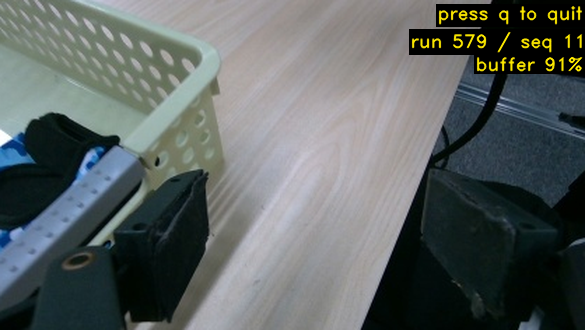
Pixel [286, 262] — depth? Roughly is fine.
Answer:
169 mm
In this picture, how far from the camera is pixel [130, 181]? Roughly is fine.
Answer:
110 mm
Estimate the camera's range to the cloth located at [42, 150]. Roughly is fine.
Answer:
168 mm
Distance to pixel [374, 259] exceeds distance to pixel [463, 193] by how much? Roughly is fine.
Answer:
94 mm
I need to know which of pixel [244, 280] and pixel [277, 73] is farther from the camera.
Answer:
Pixel [277, 73]
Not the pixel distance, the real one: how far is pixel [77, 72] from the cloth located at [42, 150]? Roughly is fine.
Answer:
92 mm
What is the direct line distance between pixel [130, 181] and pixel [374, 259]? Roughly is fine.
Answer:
132 mm
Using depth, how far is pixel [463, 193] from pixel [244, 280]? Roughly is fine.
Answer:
122 mm
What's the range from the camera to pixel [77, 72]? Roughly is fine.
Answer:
230 mm
